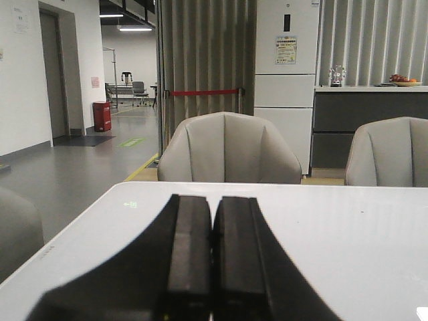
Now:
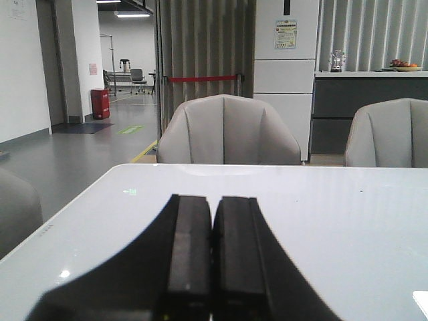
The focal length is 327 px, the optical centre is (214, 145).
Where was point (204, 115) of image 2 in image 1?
[206, 132]
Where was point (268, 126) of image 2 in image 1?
[269, 143]
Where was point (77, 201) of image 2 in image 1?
[78, 221]
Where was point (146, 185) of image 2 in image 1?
[147, 205]
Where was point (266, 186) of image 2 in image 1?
[267, 206]
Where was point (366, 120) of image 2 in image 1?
[366, 139]
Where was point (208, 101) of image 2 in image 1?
[209, 118]
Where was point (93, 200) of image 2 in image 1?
[94, 220]
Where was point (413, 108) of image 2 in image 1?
[413, 126]
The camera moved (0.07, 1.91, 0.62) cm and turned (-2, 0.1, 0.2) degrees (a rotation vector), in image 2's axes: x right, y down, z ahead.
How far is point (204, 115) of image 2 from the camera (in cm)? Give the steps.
In image 1: (206, 132)
Lens distortion: small
Corrected for the turn = (206, 132) rotated by (2, -0.1, -0.2) degrees = (205, 121)
Shift in y = 121 - 115 = 6 px, too small to triangulate
Depth ~ 119.8 cm
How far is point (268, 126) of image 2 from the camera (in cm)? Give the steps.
In image 1: (269, 143)
Lens distortion: small
Corrected for the turn = (269, 143) rotated by (2, -0.1, -0.2) degrees = (268, 131)
Shift in y = 131 - 126 = 5 px, too small to triangulate
Depth ~ 115.9 cm
